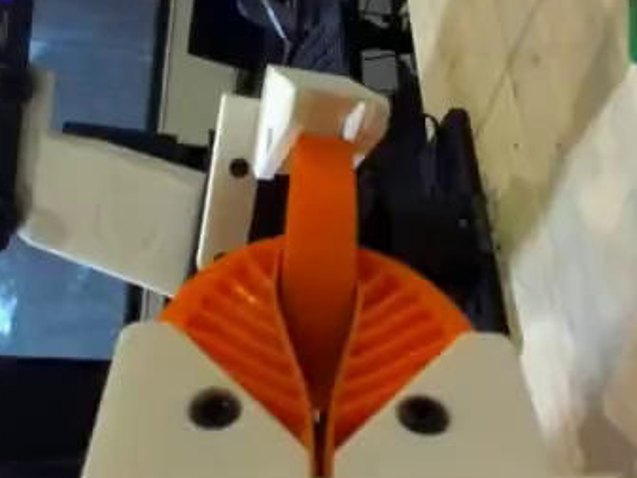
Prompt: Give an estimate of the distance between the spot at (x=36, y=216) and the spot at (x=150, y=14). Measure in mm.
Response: 2190 mm

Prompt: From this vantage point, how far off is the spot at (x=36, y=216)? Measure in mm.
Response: 320 mm

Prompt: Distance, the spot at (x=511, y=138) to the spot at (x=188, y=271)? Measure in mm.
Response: 237 mm

